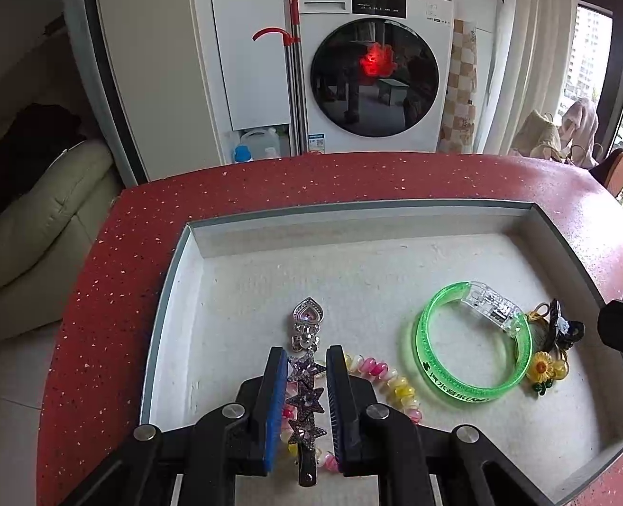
Q1. what depth is the grey tray seen at column 352, row 235 at
A1. 21.0 centimeters

Q2. Along the optical axis, what's the offset from the point at column 449, row 426 to the point at column 417, row 90?
A2. 84.1 centimeters

Q3. distance from camera to the long hair clip seen at column 306, row 385?
A3. 13.0 centimeters

